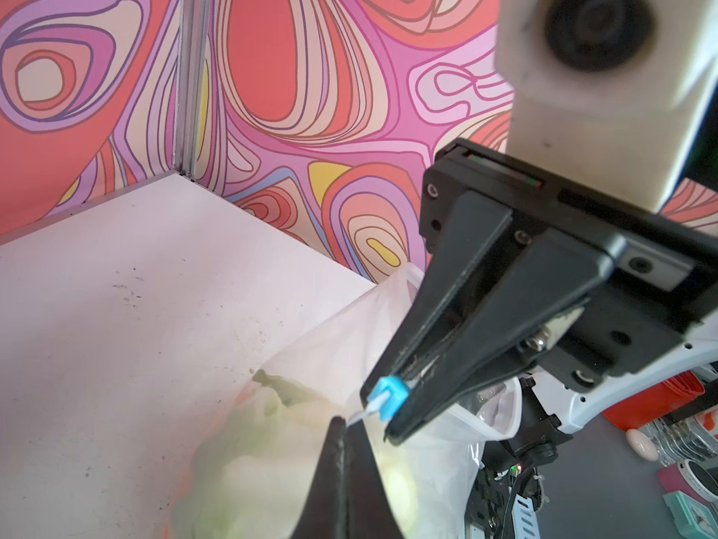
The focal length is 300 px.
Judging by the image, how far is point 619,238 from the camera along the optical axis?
96mm

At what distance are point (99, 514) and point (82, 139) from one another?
1.686ft

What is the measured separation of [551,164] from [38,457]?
1.495 ft

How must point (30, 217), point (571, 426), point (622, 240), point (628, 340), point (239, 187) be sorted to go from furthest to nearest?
point (239, 187) → point (30, 217) → point (571, 426) → point (628, 340) → point (622, 240)

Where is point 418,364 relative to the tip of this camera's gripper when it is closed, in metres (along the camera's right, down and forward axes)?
(0.028, -0.017, 0.020)

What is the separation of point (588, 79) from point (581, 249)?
4.8 cm

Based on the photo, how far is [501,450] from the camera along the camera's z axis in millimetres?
396

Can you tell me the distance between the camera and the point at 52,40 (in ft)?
1.252

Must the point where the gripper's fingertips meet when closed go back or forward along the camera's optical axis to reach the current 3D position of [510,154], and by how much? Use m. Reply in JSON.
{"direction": "forward", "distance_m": 0.031}

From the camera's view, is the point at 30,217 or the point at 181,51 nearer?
the point at 30,217

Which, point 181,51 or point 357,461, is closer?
point 357,461

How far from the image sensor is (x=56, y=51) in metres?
0.392

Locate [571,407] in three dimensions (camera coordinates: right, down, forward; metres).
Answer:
(0.239, 0.146, 0.357)

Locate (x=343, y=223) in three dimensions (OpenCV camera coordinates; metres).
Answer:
(-0.038, -0.100, 0.700)

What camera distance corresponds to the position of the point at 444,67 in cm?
50.6

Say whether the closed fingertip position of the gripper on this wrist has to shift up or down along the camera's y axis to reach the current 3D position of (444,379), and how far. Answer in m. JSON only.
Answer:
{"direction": "up", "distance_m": 0.018}

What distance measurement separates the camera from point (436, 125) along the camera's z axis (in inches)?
21.67

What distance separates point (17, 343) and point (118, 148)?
0.369 metres

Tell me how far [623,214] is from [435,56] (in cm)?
50.8

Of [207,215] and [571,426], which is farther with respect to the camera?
[207,215]

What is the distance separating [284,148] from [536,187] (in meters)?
0.617

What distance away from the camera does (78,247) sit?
17.20 inches

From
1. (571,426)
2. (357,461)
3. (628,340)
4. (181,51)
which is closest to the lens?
(357,461)

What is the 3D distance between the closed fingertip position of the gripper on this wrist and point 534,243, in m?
0.084

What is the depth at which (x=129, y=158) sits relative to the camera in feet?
1.887

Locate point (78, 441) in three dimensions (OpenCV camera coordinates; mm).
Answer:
(-285, 162, 292)

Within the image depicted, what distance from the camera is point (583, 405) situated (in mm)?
354
